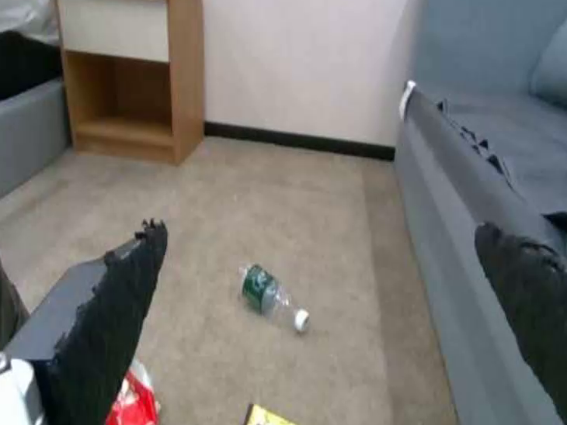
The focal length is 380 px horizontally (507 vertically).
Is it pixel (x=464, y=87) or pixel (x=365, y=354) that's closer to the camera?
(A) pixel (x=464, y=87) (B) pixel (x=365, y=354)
B
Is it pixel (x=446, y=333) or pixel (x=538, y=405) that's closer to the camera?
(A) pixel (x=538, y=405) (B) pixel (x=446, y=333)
A
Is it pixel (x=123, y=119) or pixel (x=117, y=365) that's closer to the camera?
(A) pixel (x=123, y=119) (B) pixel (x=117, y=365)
B
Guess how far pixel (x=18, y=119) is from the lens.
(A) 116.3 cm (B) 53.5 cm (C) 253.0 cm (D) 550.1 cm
A
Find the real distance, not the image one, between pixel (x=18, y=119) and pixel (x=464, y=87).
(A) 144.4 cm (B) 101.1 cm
A
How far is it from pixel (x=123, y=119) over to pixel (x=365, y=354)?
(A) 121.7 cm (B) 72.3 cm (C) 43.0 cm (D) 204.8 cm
A
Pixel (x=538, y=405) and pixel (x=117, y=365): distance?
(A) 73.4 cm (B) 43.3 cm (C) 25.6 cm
B
